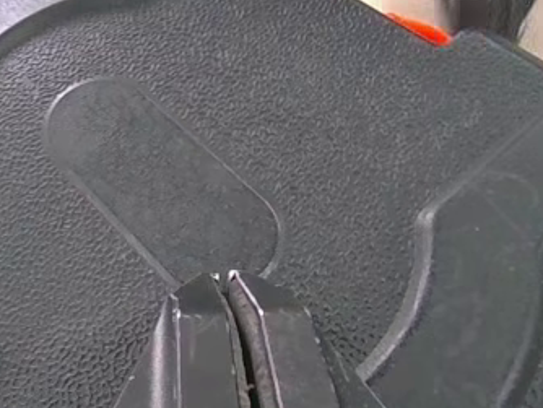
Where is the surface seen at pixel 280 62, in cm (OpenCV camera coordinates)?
(0.1, -3.1, 15.0)

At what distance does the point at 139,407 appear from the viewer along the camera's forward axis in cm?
6.4

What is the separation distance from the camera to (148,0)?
0.537ft

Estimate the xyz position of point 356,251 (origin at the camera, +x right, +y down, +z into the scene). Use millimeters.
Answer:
(15, 9, 123)

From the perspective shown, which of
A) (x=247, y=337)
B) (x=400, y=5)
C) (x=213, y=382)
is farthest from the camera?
(x=400, y=5)

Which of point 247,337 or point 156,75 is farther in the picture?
point 156,75

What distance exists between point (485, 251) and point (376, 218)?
0.02m

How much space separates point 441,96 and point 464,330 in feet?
0.17

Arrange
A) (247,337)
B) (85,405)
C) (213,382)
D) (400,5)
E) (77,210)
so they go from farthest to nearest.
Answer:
(400,5), (77,210), (85,405), (247,337), (213,382)

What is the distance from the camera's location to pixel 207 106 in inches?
5.70

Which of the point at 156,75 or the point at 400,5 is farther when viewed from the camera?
the point at 400,5

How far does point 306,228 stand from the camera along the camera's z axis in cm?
12.6

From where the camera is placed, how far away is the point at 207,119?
143 mm

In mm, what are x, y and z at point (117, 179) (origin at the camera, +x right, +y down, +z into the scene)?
(-33, -5, 136)

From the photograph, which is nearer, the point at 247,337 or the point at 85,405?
the point at 247,337

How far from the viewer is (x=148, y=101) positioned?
0.15m

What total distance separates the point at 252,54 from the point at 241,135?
2.3 centimetres

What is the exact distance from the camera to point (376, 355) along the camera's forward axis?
0.11 meters

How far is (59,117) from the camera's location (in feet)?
0.48

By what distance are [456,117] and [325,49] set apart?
0.03m

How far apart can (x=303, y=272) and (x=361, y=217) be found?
0.63 inches

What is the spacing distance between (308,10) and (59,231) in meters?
0.08

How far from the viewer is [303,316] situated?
0.317ft
